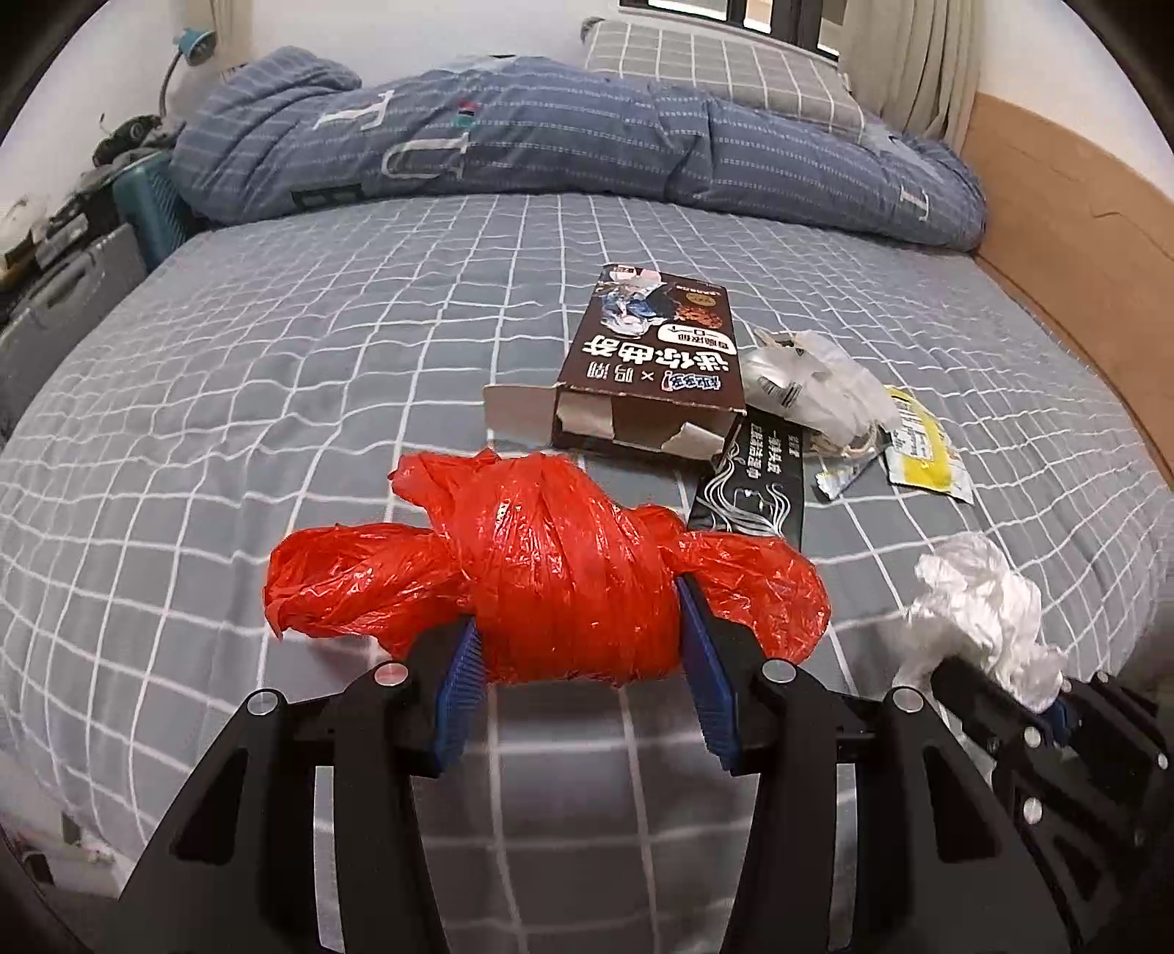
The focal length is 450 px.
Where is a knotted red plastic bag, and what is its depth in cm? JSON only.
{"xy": [564, 577], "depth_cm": 9.3}
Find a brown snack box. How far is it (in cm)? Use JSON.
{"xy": [650, 379], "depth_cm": 20.8}
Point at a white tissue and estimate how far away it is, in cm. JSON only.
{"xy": [955, 621], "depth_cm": 9.8}
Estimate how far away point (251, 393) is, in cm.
25.4
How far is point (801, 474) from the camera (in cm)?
23.2
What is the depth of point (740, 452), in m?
0.240
